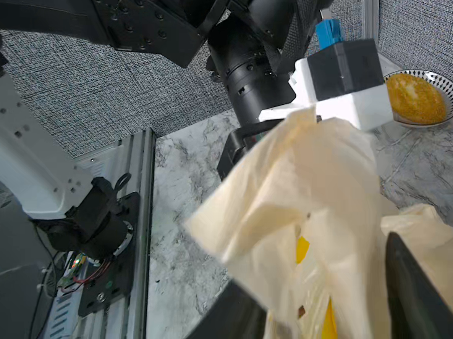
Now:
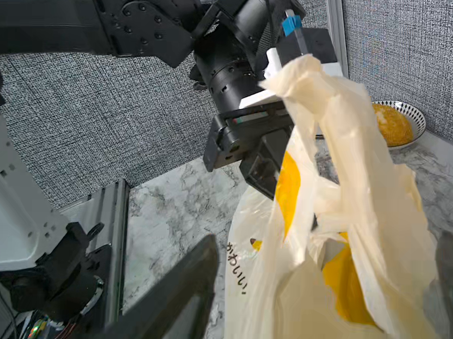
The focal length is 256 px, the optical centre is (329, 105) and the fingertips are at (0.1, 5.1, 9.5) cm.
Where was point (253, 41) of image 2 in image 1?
[272, 35]
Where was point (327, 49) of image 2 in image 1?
[374, 68]
